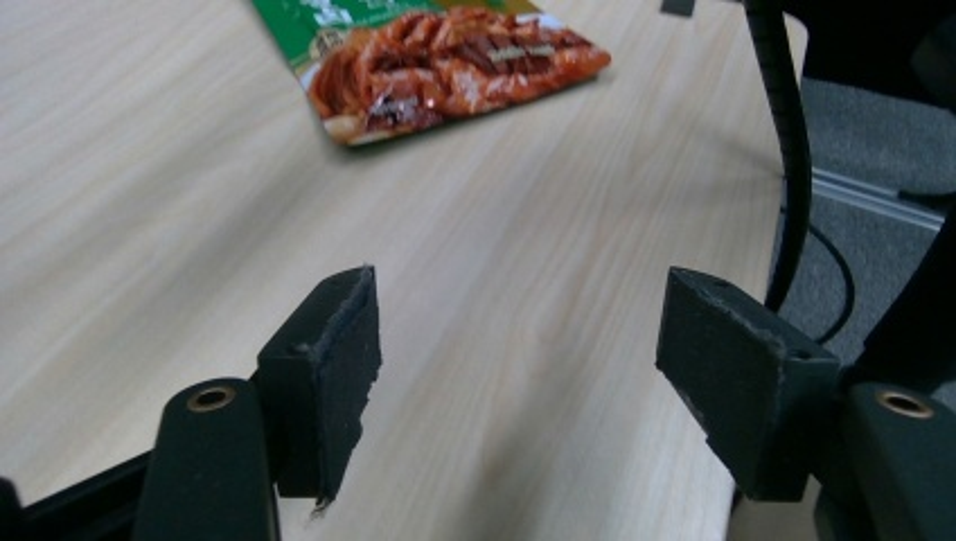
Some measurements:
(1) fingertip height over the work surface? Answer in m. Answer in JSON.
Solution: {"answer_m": 0.063}
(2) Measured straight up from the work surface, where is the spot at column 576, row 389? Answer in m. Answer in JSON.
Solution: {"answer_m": 0.000}
